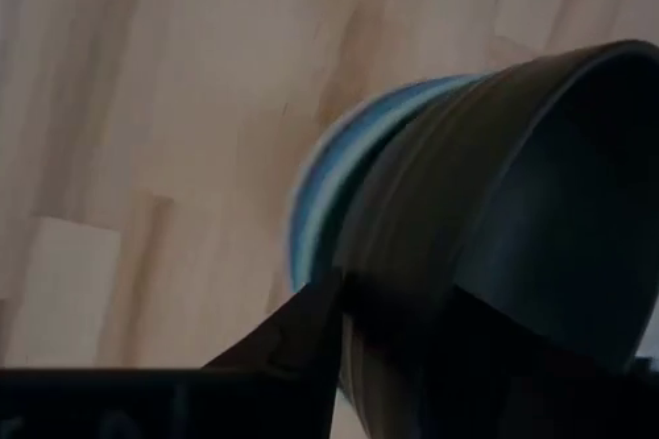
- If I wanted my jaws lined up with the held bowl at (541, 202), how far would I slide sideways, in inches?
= 2.3 right
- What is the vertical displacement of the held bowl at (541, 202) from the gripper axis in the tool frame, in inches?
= 0.3 up
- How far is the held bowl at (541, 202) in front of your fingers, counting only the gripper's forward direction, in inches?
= 1.9
